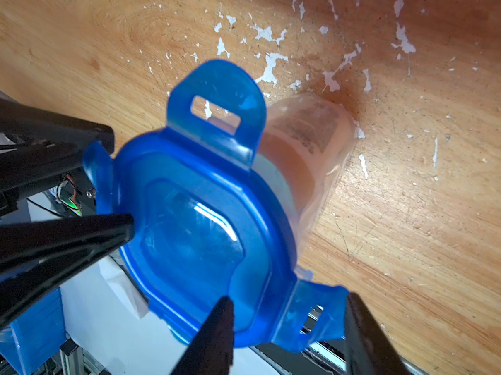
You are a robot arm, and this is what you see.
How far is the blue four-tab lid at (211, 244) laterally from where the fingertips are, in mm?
left 30 millimetres
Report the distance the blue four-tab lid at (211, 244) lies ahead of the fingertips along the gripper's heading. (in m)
0.017 metres
